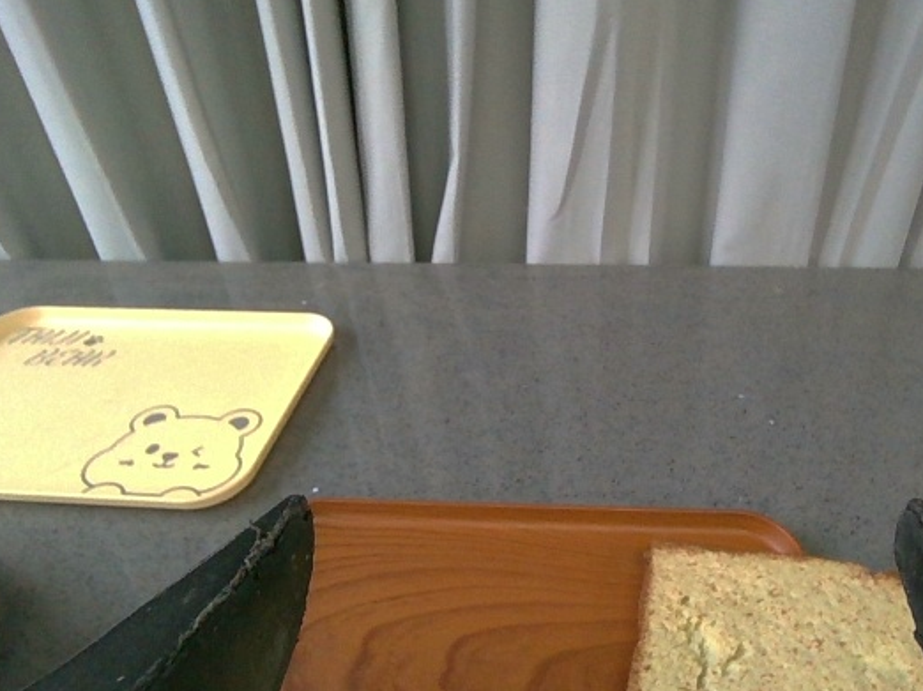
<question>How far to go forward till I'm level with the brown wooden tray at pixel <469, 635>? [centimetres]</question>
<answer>16.0 centimetres from the fingertips.</answer>
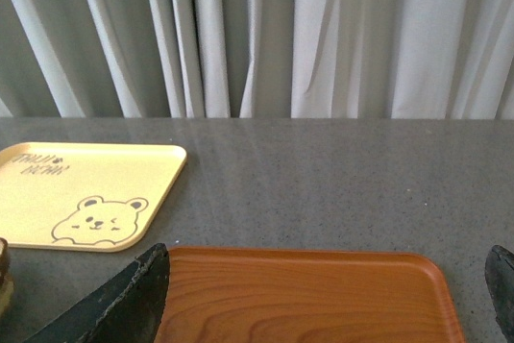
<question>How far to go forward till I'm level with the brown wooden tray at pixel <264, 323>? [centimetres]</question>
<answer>15.5 centimetres from the fingertips.</answer>
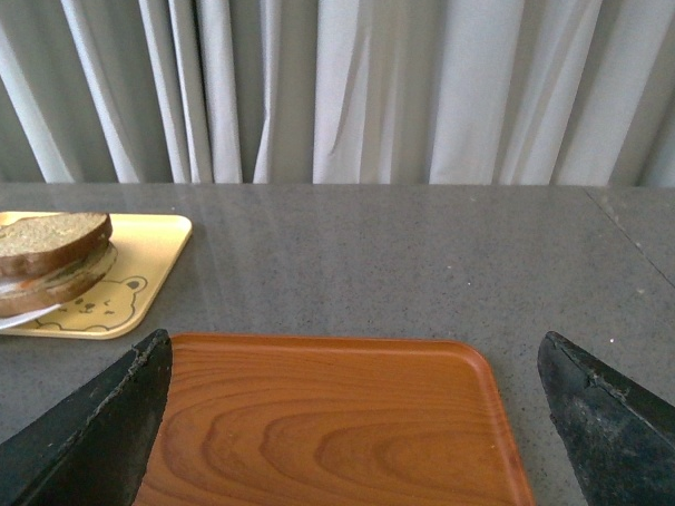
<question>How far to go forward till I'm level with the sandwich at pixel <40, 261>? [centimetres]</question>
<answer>27.7 centimetres from the fingertips.</answer>
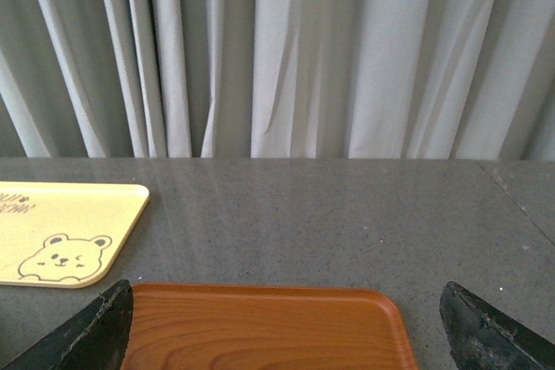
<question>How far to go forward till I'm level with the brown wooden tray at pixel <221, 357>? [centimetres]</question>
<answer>15.6 centimetres from the fingertips.</answer>
